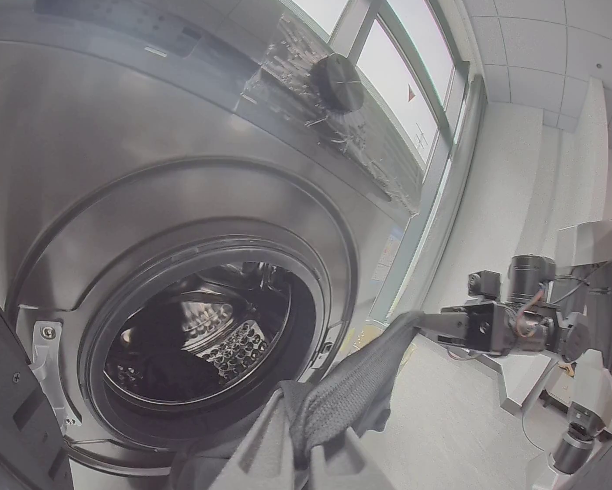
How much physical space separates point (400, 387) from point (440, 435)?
1.220ft

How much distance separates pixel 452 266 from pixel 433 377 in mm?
1124

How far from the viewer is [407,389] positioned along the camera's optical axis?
3.667 ft

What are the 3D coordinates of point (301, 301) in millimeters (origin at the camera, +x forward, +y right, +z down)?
(339, -6, 86)

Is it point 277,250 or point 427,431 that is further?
point 427,431

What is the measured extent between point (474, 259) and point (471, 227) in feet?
1.033

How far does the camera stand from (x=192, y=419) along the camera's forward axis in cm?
27.3

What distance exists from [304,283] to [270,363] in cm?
20.3

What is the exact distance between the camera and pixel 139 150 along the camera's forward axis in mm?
123

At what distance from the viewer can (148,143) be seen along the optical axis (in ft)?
0.411

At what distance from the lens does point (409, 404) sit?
38.04 inches

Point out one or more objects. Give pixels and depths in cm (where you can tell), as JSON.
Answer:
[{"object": "cloth", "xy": [347, 388]}, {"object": "drum", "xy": [166, 363], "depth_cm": 39.0}]

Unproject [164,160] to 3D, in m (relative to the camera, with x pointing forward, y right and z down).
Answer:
(0.137, -0.096, -0.060)

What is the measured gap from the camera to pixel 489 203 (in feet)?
6.139

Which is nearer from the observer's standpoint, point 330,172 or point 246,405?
point 330,172

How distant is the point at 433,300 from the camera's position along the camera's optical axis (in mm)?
2086

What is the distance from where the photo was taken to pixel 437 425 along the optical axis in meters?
0.839

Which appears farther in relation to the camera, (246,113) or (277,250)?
(277,250)
